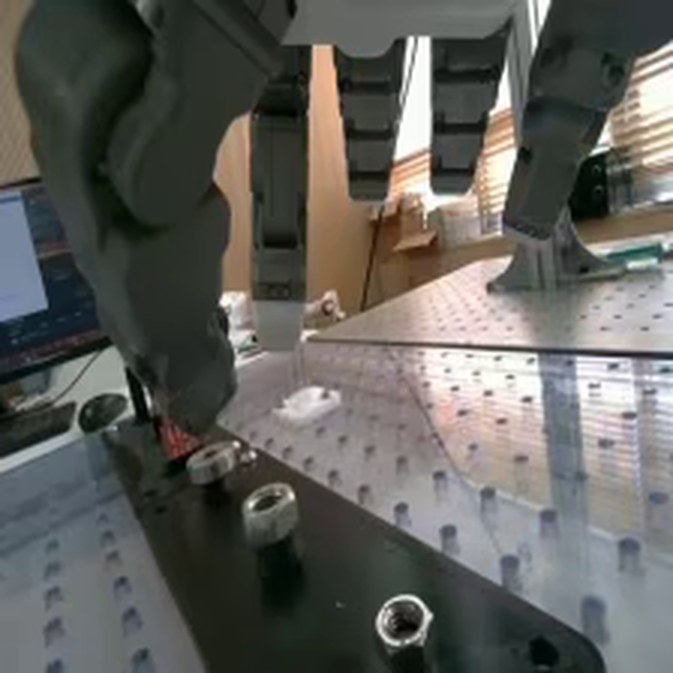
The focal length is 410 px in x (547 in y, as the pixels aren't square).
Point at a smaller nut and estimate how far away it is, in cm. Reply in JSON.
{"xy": [271, 512], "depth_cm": 14.0}
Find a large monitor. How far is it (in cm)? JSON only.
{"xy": [46, 310], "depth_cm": 90.1}
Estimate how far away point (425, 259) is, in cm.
314.4
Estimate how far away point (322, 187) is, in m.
3.180
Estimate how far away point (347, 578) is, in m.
0.132
